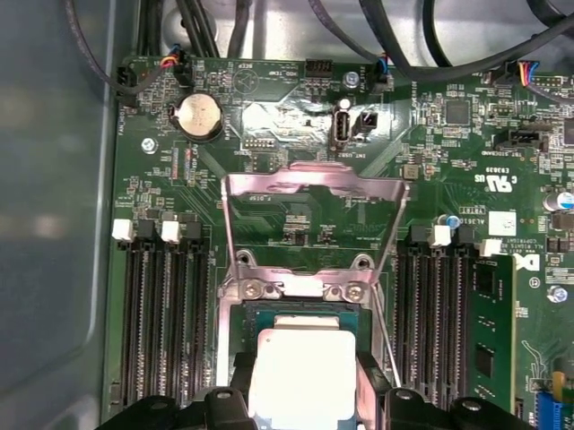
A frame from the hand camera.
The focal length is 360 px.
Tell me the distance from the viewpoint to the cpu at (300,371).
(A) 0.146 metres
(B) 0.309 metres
(A)

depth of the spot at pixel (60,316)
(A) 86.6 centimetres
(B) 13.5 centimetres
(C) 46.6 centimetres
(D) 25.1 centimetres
(B)

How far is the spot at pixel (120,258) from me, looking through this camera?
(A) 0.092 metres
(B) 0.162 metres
(B)

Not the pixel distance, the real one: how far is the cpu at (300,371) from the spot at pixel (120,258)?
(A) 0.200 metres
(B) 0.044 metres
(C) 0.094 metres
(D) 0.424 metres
(C)

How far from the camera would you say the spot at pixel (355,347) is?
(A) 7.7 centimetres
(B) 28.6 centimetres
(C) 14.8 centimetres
(C)

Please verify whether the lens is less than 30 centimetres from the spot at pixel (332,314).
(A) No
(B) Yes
(B)

